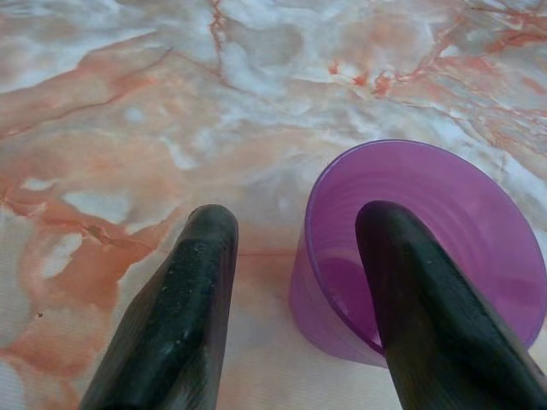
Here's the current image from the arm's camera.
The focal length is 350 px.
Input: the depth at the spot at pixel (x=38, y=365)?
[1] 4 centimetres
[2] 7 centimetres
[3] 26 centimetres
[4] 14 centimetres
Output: 4
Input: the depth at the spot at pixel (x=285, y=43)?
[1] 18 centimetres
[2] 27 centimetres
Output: 2
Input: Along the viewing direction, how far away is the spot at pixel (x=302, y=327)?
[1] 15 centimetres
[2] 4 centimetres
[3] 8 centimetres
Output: 1
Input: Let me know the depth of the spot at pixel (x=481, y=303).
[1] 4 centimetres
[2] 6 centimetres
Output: 2
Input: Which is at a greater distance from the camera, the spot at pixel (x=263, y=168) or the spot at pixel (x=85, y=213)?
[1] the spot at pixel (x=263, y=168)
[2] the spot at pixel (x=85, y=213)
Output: 1
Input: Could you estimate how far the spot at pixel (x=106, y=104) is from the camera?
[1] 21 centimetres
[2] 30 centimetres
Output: 1
